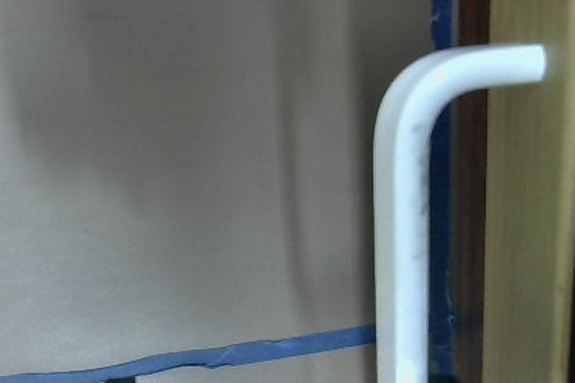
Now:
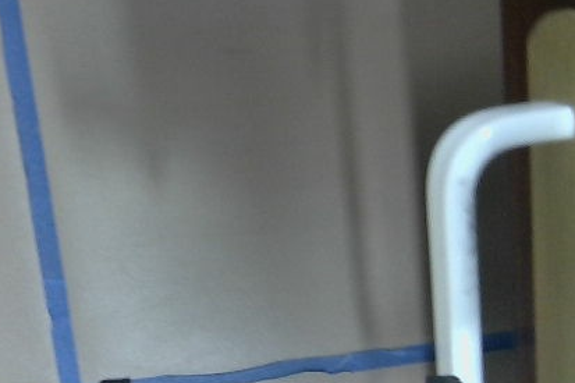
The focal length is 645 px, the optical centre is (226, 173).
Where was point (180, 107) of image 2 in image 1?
[39, 77]
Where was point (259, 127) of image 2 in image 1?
[129, 101]
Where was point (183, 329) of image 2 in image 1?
[46, 322]
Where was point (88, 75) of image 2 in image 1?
out of view
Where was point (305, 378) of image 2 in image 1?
[182, 373]
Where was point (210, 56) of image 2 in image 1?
[73, 20]
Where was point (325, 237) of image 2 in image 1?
[202, 222]
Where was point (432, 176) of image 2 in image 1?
moved
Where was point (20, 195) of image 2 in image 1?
out of view
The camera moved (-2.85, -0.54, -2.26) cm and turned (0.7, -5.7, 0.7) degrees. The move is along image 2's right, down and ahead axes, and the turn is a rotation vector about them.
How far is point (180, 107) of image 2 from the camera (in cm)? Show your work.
Same point in image 1: (39, 77)
Lens distortion: small
With the camera's turn undone = (39, 77) rotated by (-0.7, 5.7, -0.7) degrees = (106, 89)
Disparity in x = 106 - 180 = -74 px
Pixels from centre = 106 - 226 = -120 px
Depth = (focal length * move right - pixels from centre * move ahead) / disparity = (645 * (-2.85) - (-120) * (-2.26)) / (-74) = (-1838.25 - 271.2) / (-74) = -2109.45 / (-74) = 28.5 cm
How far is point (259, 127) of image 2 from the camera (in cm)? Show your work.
Same point in image 1: (129, 101)
Lens distortion: small
With the camera's turn undone = (129, 101) rotated by (-0.7, 5.7, -0.7) degrees = (193, 110)
Disparity in x = 193 - 259 = -66 px
Pixels from centre = 193 - 226 = -33 px
Depth = (focal length * move right - pixels from centre * move ahead) / disparity = (645 * (-2.85) - (-33) * (-2.26)) / (-66) = (-1838.25 - 74.58) / (-66) = -1912.83 / (-66) = 29.0 cm
